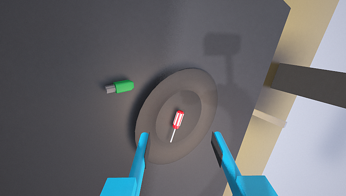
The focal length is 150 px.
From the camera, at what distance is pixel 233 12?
1.258 ft

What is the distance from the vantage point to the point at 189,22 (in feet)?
1.033

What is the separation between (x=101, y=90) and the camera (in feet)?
0.839

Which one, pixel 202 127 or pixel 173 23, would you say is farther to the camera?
pixel 202 127

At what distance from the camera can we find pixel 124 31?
0.246 metres

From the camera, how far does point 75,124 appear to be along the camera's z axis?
25.1 cm

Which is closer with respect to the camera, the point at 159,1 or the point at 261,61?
the point at 159,1

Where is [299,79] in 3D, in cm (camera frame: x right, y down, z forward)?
(180.1, -25.8, 211.9)

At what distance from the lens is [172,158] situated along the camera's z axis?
0.421 metres

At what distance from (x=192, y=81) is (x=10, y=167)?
0.351m

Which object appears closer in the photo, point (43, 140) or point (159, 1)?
point (43, 140)

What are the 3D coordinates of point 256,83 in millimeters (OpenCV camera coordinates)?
(337, -57, 605)

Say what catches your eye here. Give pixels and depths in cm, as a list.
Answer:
- plate [164, 108]: 35.1 cm
- plug [120, 86]: 25.9 cm
- screwdriver [177, 121]: 37.2 cm

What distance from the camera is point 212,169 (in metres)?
0.642

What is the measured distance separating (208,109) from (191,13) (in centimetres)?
26.2

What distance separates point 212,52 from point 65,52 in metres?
0.315

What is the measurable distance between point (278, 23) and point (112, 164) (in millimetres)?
702

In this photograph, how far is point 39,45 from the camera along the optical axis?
192mm
